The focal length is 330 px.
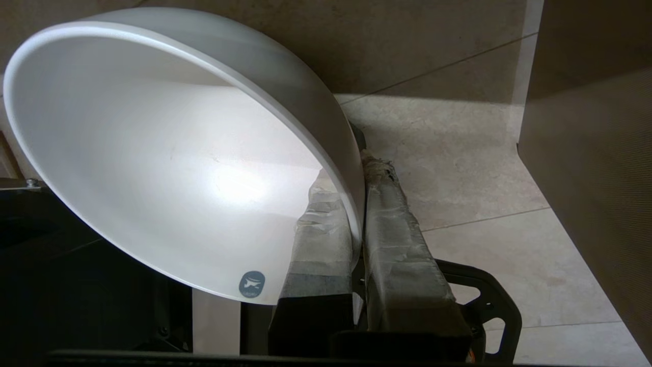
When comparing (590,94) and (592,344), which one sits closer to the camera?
(590,94)

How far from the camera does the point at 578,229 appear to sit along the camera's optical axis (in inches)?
13.72

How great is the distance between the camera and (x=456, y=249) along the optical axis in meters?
0.750

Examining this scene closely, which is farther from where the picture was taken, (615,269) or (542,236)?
(542,236)

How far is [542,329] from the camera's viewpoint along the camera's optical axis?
0.795 meters

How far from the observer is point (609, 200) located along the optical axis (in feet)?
0.974

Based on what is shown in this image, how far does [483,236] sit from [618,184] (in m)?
0.454

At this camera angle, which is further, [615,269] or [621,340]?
[621,340]

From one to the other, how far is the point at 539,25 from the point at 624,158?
350mm

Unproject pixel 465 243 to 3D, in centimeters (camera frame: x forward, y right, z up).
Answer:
(73.5, 30.8, -13.2)

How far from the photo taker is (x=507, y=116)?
1.944 ft

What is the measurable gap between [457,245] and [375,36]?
48.1 centimetres

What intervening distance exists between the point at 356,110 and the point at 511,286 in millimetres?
543

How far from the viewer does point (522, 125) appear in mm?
551

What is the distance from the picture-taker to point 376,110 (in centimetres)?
65.0

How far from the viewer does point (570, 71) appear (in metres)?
0.385

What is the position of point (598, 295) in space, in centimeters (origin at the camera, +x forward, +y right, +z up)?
(71.7, 59.7, -24.6)

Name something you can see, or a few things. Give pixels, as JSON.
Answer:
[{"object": "dish", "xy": [168, 168]}]
